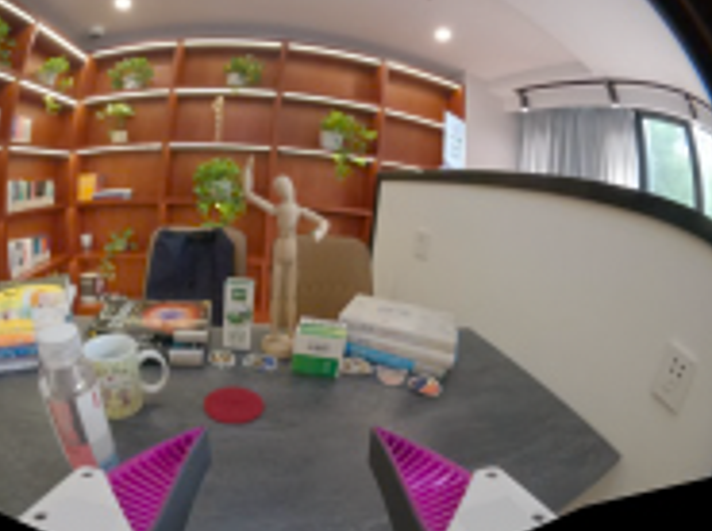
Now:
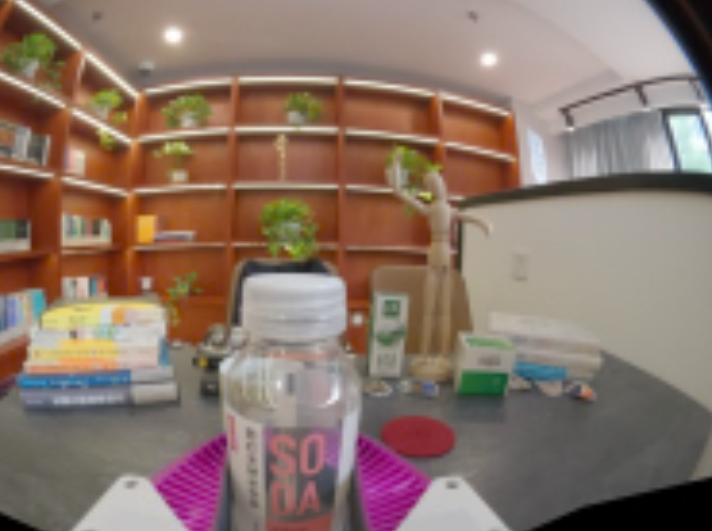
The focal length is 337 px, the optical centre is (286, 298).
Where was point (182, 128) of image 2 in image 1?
[125, 90]
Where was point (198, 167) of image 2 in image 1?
[137, 127]
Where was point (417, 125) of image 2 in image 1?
[360, 91]
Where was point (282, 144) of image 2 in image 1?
[220, 105]
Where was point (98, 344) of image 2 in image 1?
[21, 323]
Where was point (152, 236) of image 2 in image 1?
[92, 194]
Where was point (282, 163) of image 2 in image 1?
[218, 124]
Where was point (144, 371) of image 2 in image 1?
[51, 343]
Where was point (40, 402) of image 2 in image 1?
out of view
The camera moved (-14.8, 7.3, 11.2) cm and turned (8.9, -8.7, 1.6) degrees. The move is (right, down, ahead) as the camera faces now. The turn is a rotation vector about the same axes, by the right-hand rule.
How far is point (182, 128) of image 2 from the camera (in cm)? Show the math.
Same point in image 1: (125, 90)
Lens distortion: too large to triangulate
Depth ≈ 221.5 cm
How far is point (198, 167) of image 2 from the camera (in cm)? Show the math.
Same point in image 1: (137, 127)
Lens distortion: too large to triangulate
Depth ≈ 241.4 cm
